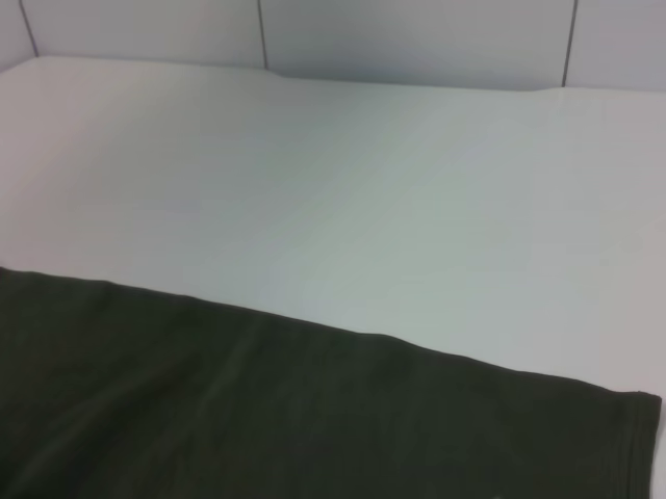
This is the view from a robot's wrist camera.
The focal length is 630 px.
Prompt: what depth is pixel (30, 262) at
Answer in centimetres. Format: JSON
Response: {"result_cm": 57.1}

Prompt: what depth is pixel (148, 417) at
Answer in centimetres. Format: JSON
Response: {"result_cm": 40.3}

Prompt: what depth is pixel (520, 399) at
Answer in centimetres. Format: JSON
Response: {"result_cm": 40.8}

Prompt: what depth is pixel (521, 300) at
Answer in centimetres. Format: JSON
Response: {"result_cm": 49.6}

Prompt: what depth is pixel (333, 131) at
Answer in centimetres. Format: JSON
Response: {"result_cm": 79.4}

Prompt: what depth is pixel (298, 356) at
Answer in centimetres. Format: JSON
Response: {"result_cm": 44.9}

